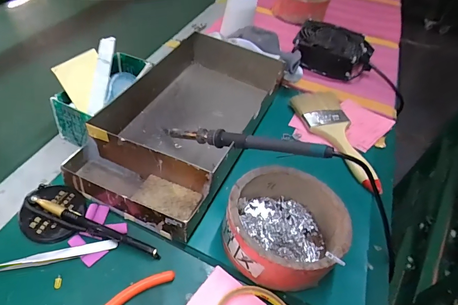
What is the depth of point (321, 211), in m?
0.315
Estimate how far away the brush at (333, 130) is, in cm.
46.9
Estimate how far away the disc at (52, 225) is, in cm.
35.2
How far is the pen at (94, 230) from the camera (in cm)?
34.2
